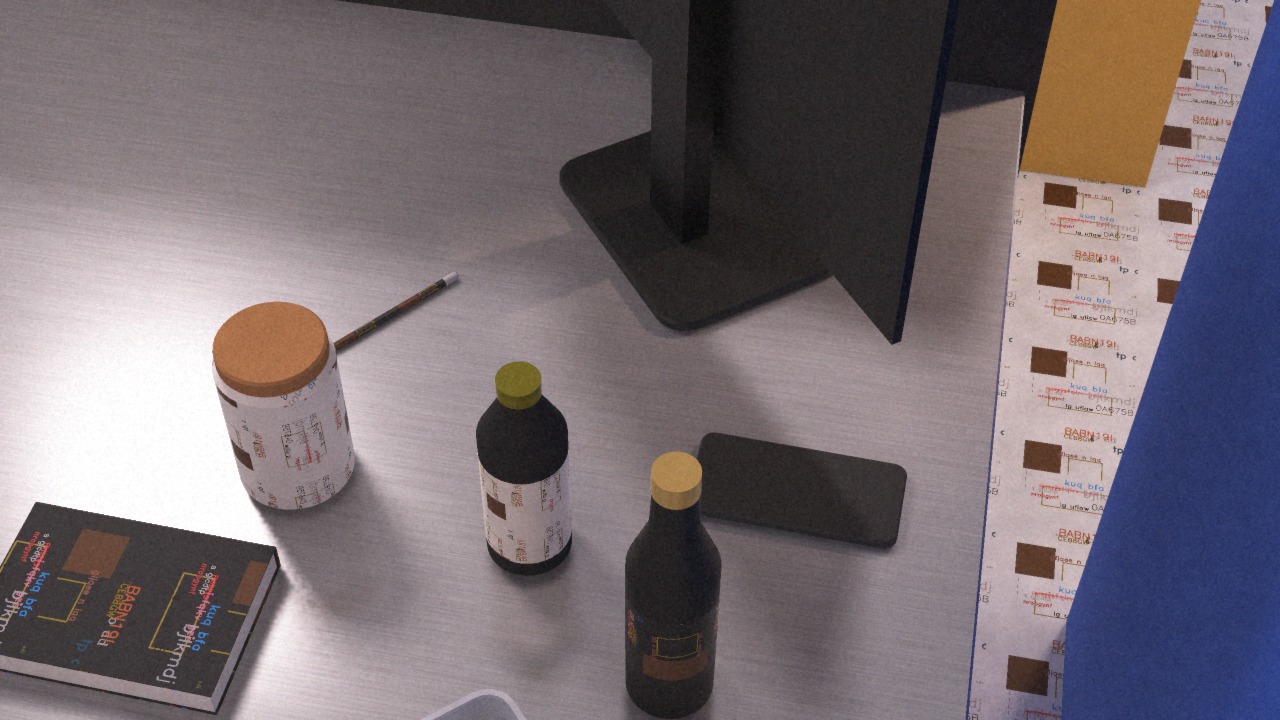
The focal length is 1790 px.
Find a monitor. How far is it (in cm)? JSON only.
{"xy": [796, 130], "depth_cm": 127.4}
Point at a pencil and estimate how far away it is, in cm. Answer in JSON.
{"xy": [396, 310], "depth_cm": 143.5}
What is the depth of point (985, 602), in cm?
226.8
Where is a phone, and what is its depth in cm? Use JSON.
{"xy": [801, 490], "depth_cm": 131.6}
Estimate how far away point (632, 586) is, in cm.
110.6
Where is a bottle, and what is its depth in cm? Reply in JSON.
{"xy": [524, 474], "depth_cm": 118.6}
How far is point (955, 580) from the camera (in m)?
1.27
